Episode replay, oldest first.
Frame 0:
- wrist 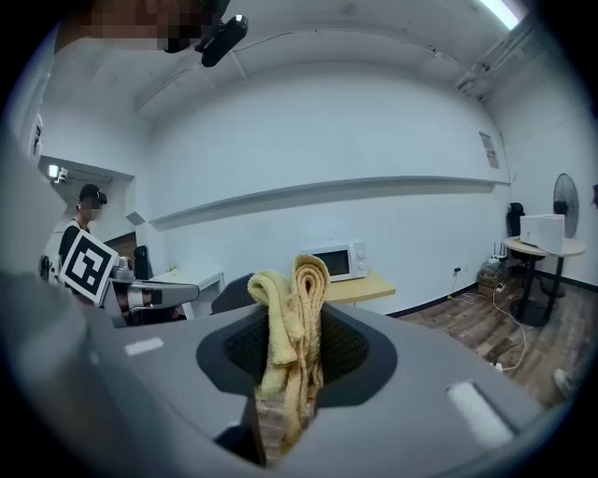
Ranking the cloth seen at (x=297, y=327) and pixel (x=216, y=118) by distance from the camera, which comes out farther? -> Pixel (x=216, y=118)
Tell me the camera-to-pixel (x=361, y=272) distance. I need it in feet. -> Approximately 2.8 feet
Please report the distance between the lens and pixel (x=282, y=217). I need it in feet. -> Approximately 4.5 feet
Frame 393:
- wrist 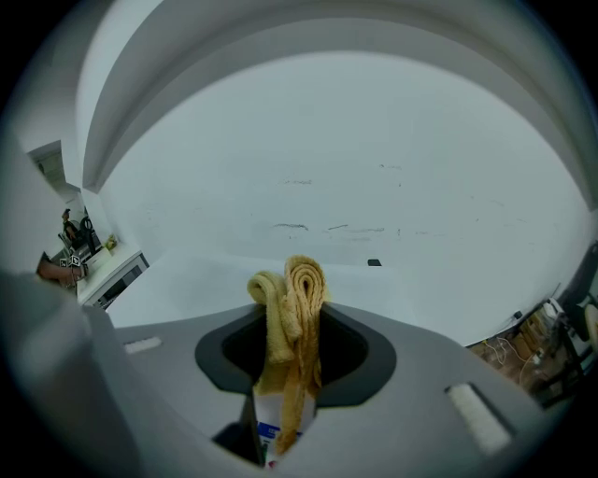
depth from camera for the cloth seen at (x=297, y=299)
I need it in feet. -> Approximately 0.3 feet
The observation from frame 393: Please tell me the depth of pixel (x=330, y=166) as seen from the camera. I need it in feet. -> Approximately 0.8 feet
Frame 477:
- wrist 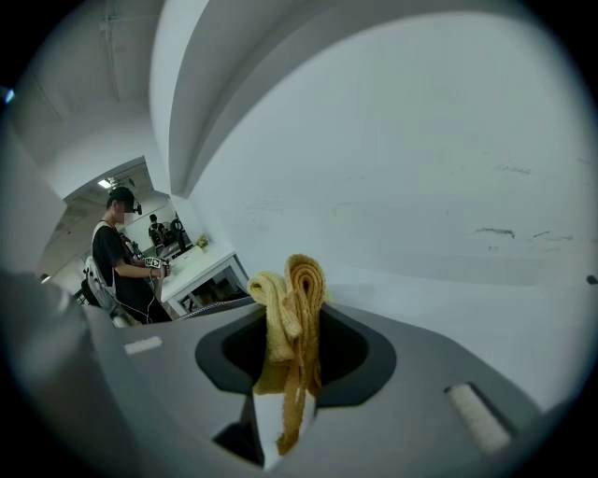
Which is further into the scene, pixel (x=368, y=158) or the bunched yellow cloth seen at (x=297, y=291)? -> Pixel (x=368, y=158)
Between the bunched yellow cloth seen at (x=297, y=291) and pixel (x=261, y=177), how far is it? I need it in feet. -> Approximately 1.3 feet
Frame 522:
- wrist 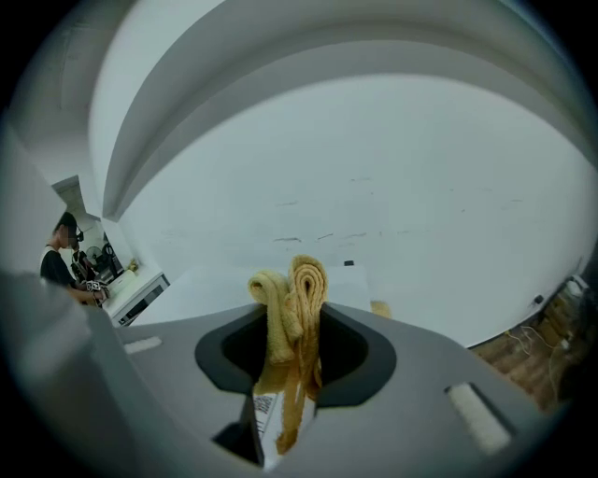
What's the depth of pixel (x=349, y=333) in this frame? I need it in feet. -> Approximately 0.2 feet
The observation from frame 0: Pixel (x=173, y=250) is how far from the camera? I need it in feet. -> Approximately 5.1 feet
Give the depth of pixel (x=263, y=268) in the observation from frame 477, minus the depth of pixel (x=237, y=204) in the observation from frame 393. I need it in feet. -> 1.4 feet
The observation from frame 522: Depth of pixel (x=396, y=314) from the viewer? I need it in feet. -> Approximately 1.3 feet
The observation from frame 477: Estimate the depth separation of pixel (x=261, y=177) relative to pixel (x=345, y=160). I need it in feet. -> Approximately 0.6 feet
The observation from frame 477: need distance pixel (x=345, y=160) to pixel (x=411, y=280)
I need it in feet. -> Approximately 0.9 feet
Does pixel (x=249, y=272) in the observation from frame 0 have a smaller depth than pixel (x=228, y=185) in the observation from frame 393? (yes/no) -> No
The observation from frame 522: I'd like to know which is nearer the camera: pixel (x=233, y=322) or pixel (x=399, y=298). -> Pixel (x=233, y=322)
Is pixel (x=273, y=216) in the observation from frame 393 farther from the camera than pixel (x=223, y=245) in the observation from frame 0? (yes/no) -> No
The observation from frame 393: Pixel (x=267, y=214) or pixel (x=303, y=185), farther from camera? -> Pixel (x=267, y=214)
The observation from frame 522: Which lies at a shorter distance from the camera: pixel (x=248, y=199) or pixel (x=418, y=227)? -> Pixel (x=418, y=227)
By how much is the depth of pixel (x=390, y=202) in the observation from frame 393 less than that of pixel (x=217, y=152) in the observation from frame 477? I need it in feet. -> 0.9 feet
